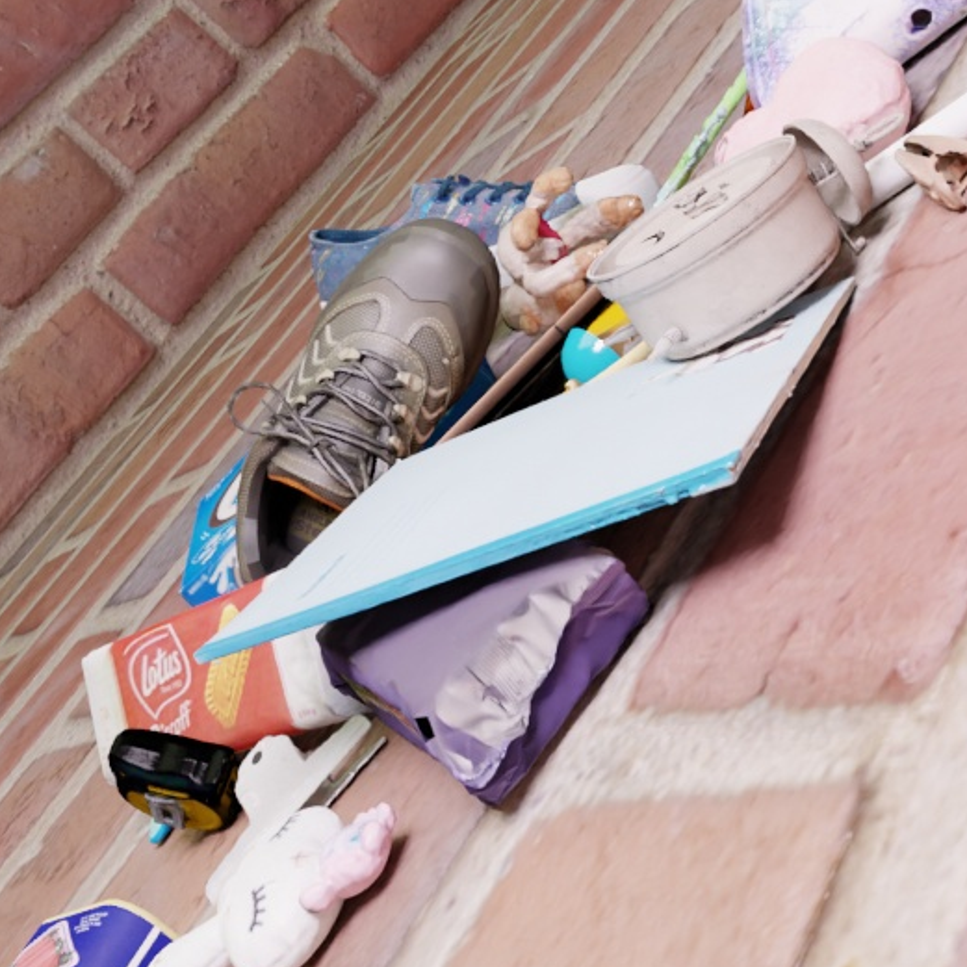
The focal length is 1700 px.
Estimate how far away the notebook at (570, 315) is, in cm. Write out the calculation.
Opposite edges: (692, 162), (446, 441)
Physical size ≈ 20.2 cm
Apparent size = √((692 - 446)² + (441 - 162)²) = 372 px
Depth = focal length · physical size / apparent size = 1700 · 20.2 / 372 = 92.3 cm
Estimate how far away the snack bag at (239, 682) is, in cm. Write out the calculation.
Opposite edges: (90, 709), (320, 646)
Physical size ≈ 12.0 cm
Apparent size = √((320 - 90)² + (709 - 646)²) = 238 px
Depth = focal length · physical size / apparent size = 1700 · 12.0 / 238 = 85.7 cm
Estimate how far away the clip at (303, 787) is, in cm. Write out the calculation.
Opposite edges: (205, 889), (385, 732)
Physical size ≈ 10.6 cm
Apparent size = √((385 - 205)² + (889 - 732)²) = 239 px
Depth = focal length · physical size / apparent size = 1700 · 10.6 / 239 = 75.4 cm
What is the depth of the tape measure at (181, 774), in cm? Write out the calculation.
Opposite edges: (107, 763), (235, 785)
Physical size ≈ 6.3 cm
Apparent size = √((235 - 107)² + (785 - 763)²) = 130 px
Depth = focal length · physical size / apparent size = 1700 · 6.3 / 130 = 82.4 cm
